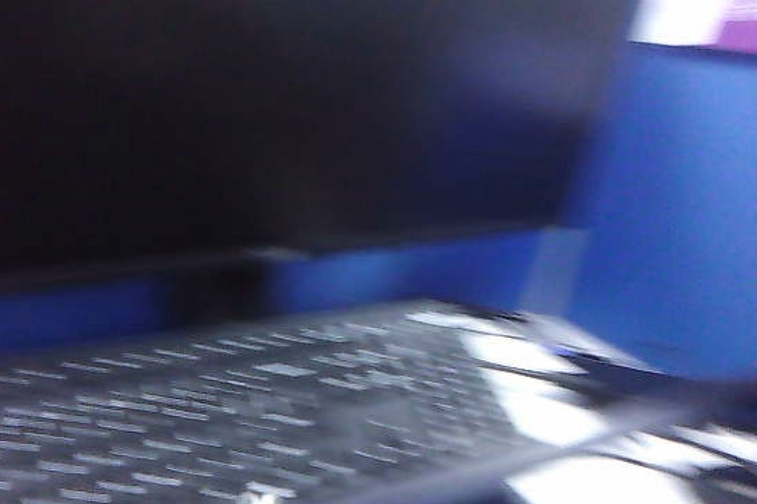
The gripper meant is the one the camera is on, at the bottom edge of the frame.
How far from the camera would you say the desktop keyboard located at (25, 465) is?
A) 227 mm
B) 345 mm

B)

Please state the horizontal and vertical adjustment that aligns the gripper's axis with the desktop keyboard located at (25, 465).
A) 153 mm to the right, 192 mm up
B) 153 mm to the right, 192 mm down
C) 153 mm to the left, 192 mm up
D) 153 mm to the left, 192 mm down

D)

